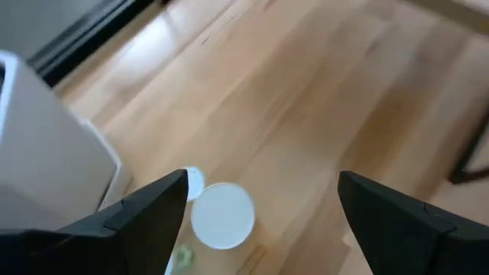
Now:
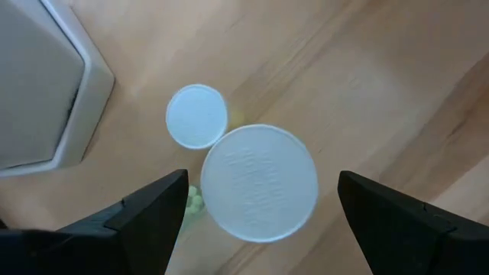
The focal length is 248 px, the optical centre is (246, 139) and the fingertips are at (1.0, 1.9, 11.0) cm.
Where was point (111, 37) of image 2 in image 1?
[132, 150]
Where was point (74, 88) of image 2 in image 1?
[108, 180]
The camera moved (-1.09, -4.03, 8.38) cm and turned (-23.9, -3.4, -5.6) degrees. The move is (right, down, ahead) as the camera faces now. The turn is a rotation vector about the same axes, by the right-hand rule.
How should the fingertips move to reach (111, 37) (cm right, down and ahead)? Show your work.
In image 1: (132, 150)
Lens distortion: small
Corrected for the turn = (132, 150) rotated by (23.9, 3.4, 5.6) degrees = (146, 32)
Parallax in x = 146 - 111 = 35 px
Pixels from centre = 146 - 246 = -100 px
Depth = (focal length × move right - pixels from centre × move ahead) / parallax = (248 × (-1.09) - (-100) × 8.38) / 35 = (-270.32 - (-838)) / 35 = 567.68 / 35 = 16.2 cm
Right of the camera ≈ -8.9 cm
Down from the camera ≈ -6.8 cm
Offset = (right, down, depth) - fingertips = (-8.9, -6.8, 16.2) - (1.0, 1.9, 11.0) = (-9.9, -8.7, 5.2) cm
Between the fingers? no
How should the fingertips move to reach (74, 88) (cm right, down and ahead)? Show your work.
In image 1: (108, 180)
Lens distortion: small
Corrected for the turn = (108, 180) rotated by (23.9, 3.4, 5.6) degrees = (125, 62)
Parallax in x = 125 - 74 = 51 px
Pixels from centre = 125 - 246 = -121 px
Depth = (focal length × move right - pixels from centre × move ahead) / parallax = (248 × (-1.09) - (-121) × 8.38) / 51 = (-270.32 - (-1013.98)) / 51 = 743.66 / 51 = 14.6 cm
Right of the camera = (x - centre x) × depth / focal length = (74 - 246) × 14.6 / 248 = -10.1 cm
Down from the camera = (y - centre y) × depth / focal length = (88 - 139) × 14.6 / 248 = -3.0 cm
Offset = (right, down, depth) - fingertips = (-10.1, -3.0, 14.6) - (1.0, 1.9, 11.0) = (-11.1, -4.9, 3.6) cm
Between the fingers? no
